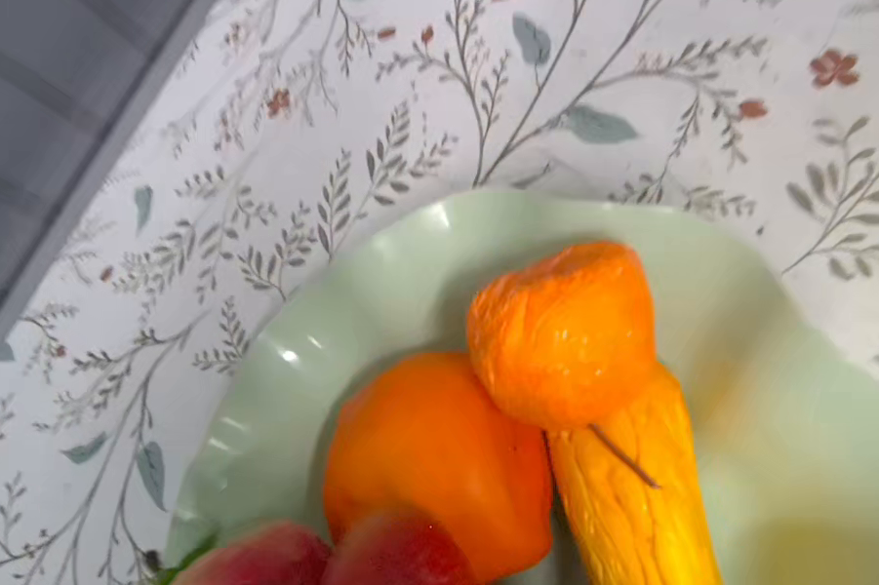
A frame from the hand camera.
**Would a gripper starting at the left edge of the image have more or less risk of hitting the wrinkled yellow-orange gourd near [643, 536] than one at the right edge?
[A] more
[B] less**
B

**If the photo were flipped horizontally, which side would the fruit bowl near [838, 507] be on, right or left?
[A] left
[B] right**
A

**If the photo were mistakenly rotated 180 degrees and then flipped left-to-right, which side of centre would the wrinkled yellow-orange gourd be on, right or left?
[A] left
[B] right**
B

